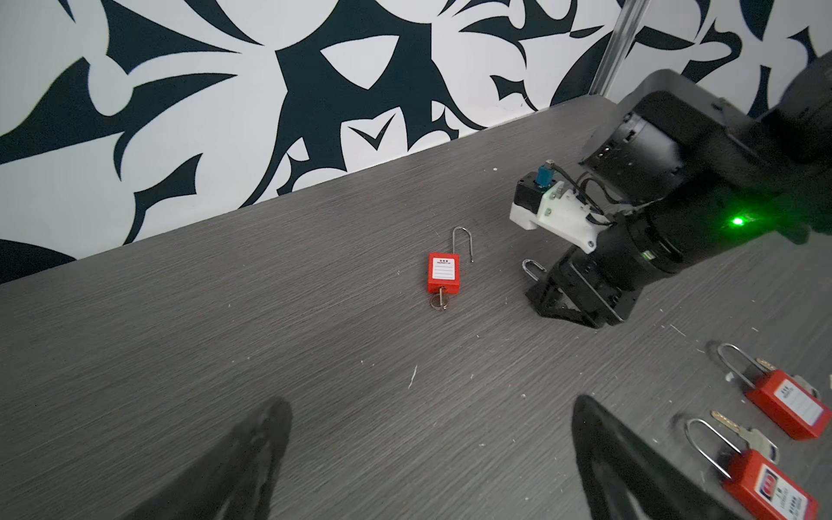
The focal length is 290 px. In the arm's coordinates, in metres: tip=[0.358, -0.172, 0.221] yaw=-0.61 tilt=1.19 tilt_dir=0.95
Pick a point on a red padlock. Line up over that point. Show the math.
Red padlock: at (758, 484)
Spot straight below the gripper: (422, 484)
Error right in the picture ≈ 0.275 m
Error up in the picture ≈ -0.006 m
Picture right, in the arm's axes = (cos(yaw), sin(yaw)) = (cos(-0.61), sin(-0.61)) = (0.820, -0.573)
Picture up, in the arm's axes = (-sin(yaw), cos(yaw)) = (0.573, 0.820)
Move = error right × picture right + error up × picture up = 0.275 × (0.820, -0.573) + (-0.006) × (0.573, 0.820) = (0.222, -0.162) m
New position = tip + move = (0.358, -0.172) + (0.222, -0.162) = (0.580, -0.334) m
Length of the move = √(0.222² + (-0.162)²) = 0.275 m
Already lined up (within 0.02 m)? 0.275 ≥ 0.02, so no
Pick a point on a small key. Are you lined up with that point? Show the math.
Small key: at (758, 443)
Spot straight below the gripper: (422, 484)
Error right in the picture ≈ 0.315 m
Error up in the picture ≈ 0.024 m
Picture right, in the arm's axes = (cos(yaw), sin(yaw)) = (cos(-0.61), sin(-0.61)) = (0.820, -0.573)
Picture up, in the arm's axes = (-sin(yaw), cos(yaw)) = (0.573, 0.820)
Move = error right × picture right + error up × picture up = 0.315 × (0.820, -0.573) + 0.024 × (0.573, 0.820) = (0.272, -0.161) m
New position = tip + move = (0.358, -0.172) + (0.272, -0.161) = (0.630, -0.333) m
Length of the move = √(0.272² + (-0.161)²) = 0.316 m
Lined up (within 0.02 m)? 0.316 ≥ 0.02, so no
